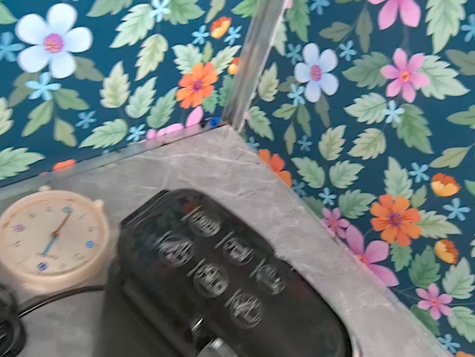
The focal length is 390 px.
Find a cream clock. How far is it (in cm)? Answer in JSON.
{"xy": [54, 232], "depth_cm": 48.3}
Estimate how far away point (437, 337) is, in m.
0.685
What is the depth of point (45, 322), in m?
0.447
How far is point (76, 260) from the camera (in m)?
0.472
